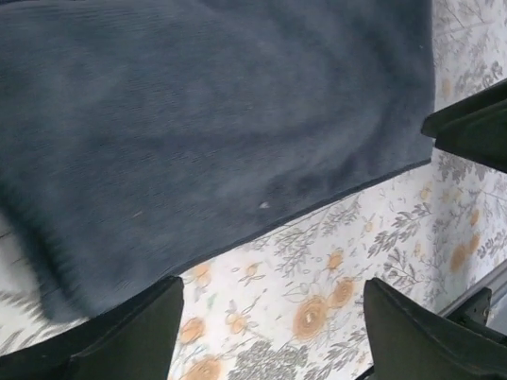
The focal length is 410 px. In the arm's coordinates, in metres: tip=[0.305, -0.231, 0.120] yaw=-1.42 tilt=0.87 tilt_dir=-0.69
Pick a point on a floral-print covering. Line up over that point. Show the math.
Floral-print covering: pixel (273, 345)
Spot straight below the gripper: (148, 218)
Gap right in the image ≈ 0.093 m
Gap up in the image ≈ -0.126 m
Image right, in the arm's axes = (cos(yaw), sin(yaw)) = (cos(-1.42), sin(-1.42)) = (0.150, -0.989)
Image up, in the arm's axes = (-sin(yaw), cos(yaw)) = (0.989, 0.150)
Move = gap right · image right + gap up · image up = 0.093 · (0.150, -0.989) + (-0.126) · (0.989, 0.150) = (-0.111, -0.111) m
Target = tip + move = (0.305, -0.231) + (-0.111, -0.111) = (0.194, -0.342) m
Distance to move = √((-0.111)² + (-0.111)²) = 0.157 m
Lined up before the move (within 0.02 m)? 0.157 ≥ 0.02, so no
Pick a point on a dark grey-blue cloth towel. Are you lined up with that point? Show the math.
Dark grey-blue cloth towel: pixel (167, 122)
Spot straight below the gripper: (148, 218)
Gap right in the image ≈ 0.017 m
Gap up in the image ≈ 0.051 m
Image right, in the arm's axes = (cos(yaw), sin(yaw)) = (cos(-1.42), sin(-1.42)) = (0.150, -0.989)
Image up, in the arm's axes = (-sin(yaw), cos(yaw)) = (0.989, 0.150)
Move = gap right · image right + gap up · image up = 0.017 · (0.150, -0.989) + 0.051 · (0.989, 0.150) = (0.053, -0.009) m
Target = tip + move = (0.305, -0.231) + (0.053, -0.009) = (0.358, -0.240) m
Distance to move = √(0.053² + (-0.009)²) = 0.054 m
Lined up (within 0.02 m)? 0.054 ≥ 0.02, so no
